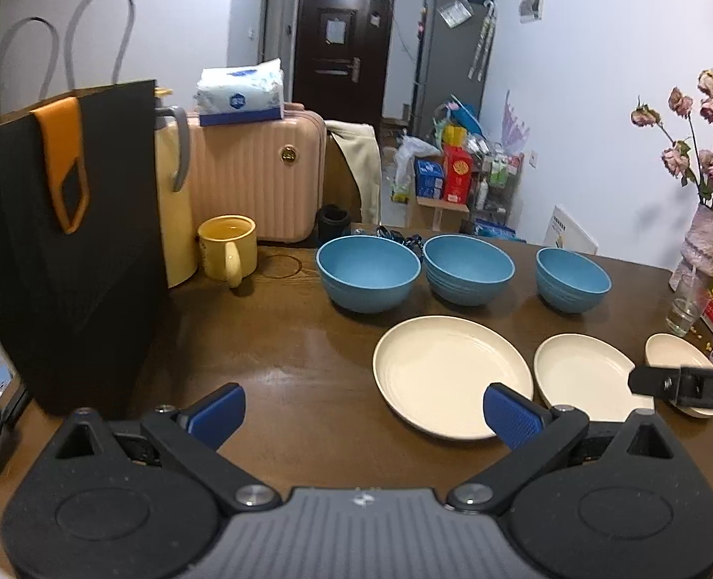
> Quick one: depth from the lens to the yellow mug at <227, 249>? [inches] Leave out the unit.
21.3
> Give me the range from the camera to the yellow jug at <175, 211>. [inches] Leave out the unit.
20.1
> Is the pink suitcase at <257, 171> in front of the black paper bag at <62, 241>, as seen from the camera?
No
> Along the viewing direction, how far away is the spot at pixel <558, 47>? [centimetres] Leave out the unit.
147.1
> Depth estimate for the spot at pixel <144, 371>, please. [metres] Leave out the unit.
0.414
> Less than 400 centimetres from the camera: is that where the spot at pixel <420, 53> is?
Yes
